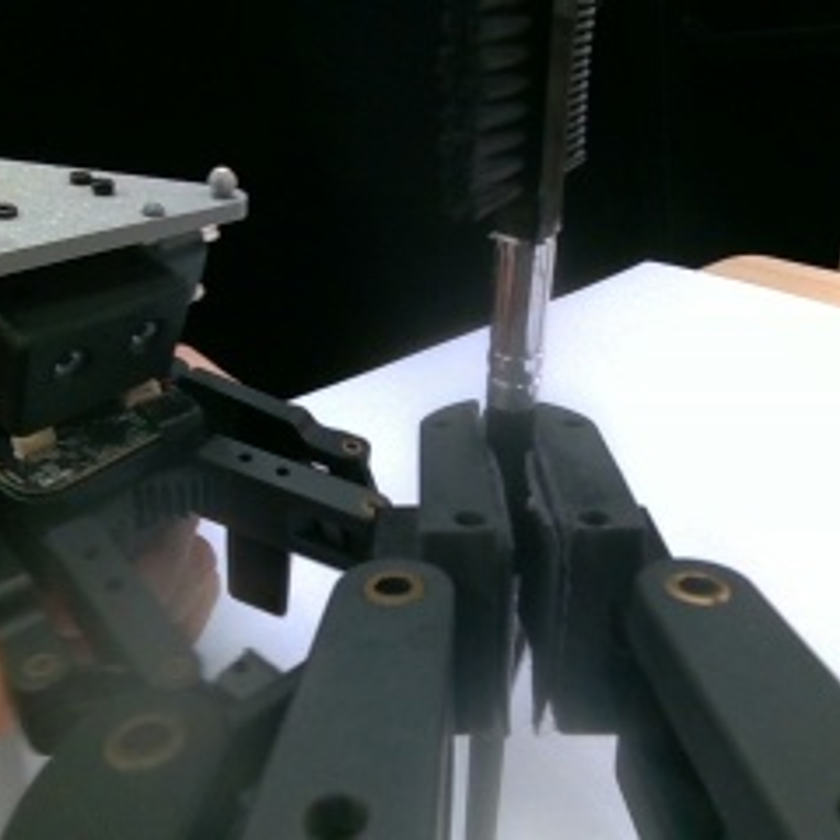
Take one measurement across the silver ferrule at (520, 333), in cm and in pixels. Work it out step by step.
True size ≈ 2.0 cm
Endpoints: (517, 408), (525, 244)
Size in the image = √((525 − 517)² + (408 − 244)²) = 164 px
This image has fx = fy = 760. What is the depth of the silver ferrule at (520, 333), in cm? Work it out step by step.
Distance = focal length × true size ÷ size in the image = 760 × 2.0 ÷ 164 = 9.3 cm
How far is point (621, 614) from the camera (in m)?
0.079
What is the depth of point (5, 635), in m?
0.136
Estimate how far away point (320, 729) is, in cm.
5.3
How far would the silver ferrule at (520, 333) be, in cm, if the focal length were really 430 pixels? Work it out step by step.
Distance = focal length × true size ÷ size in the image = 430 × 2.0 ÷ 164 = 5.2 cm
